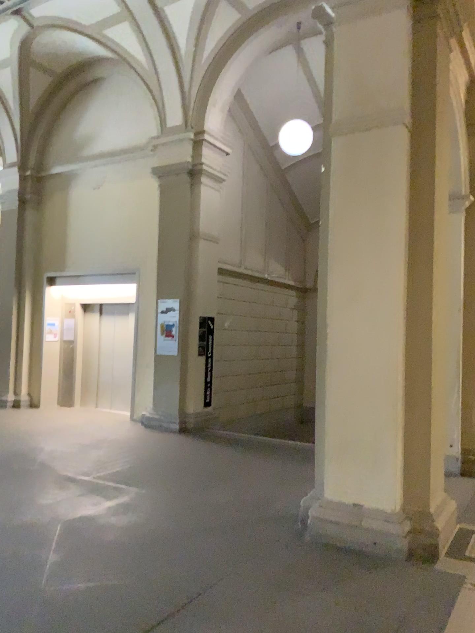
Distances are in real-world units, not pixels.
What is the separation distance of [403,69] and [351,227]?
1.23 metres

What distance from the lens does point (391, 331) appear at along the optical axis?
3848 mm

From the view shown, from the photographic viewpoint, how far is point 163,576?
3.26 metres

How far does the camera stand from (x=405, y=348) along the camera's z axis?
3896mm

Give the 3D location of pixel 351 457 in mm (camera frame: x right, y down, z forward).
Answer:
(848, 1074, 3963)

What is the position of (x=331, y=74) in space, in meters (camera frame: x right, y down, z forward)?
(0.77, -1.98, 4.35)

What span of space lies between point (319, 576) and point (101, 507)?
203 centimetres

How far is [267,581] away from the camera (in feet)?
10.7

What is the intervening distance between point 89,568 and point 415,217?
10.8ft

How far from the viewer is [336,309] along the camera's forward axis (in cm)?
409

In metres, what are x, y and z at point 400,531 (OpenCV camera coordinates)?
(1.16, 1.55, 3.76)

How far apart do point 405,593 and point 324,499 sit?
3.31 ft

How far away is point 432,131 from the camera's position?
13.7ft

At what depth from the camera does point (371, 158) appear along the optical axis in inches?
157

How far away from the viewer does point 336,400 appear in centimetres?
407

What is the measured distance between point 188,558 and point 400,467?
165cm

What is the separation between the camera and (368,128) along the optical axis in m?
4.01
